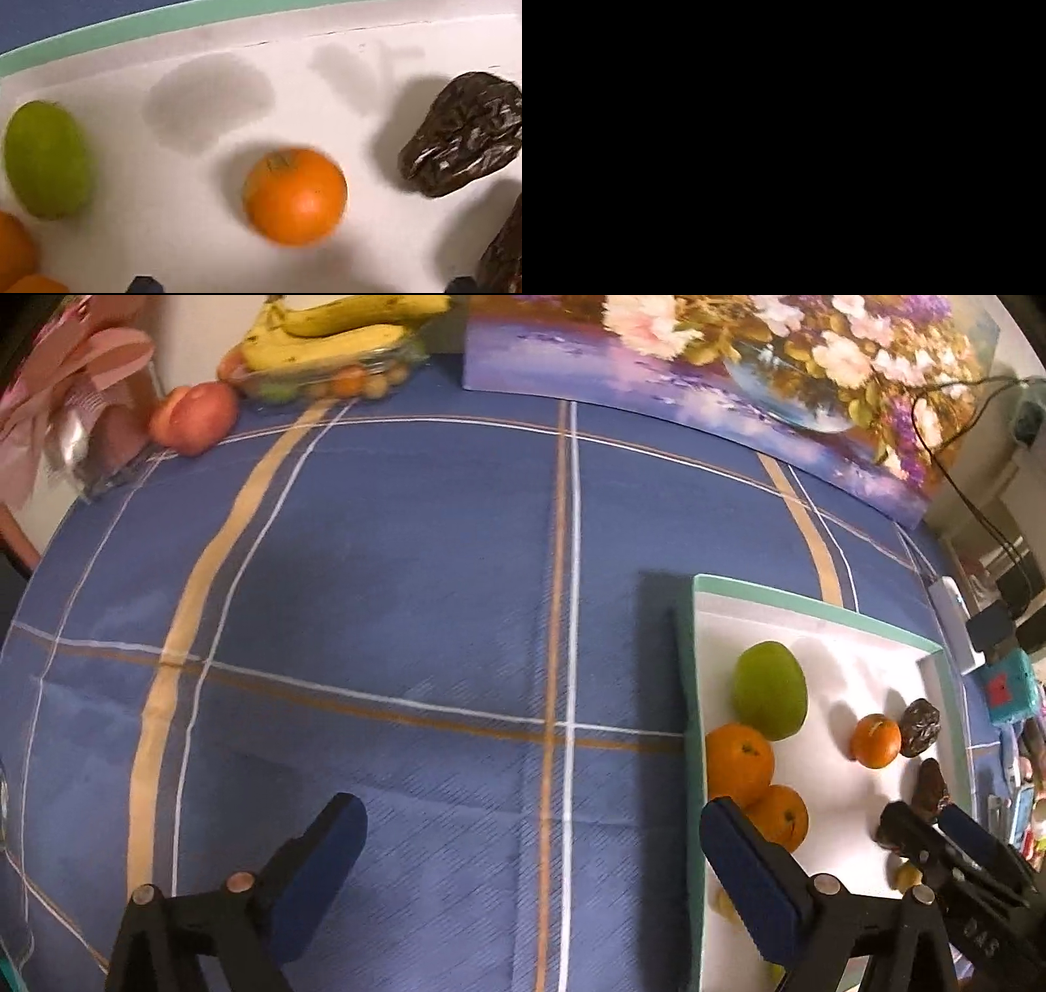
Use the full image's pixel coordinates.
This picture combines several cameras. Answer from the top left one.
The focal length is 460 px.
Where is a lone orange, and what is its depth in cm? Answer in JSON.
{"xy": [295, 196], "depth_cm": 14.8}
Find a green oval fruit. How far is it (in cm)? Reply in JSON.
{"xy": [48, 158], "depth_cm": 15.7}
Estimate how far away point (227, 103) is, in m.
0.196
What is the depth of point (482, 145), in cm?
15.1
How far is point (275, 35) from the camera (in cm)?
20.6
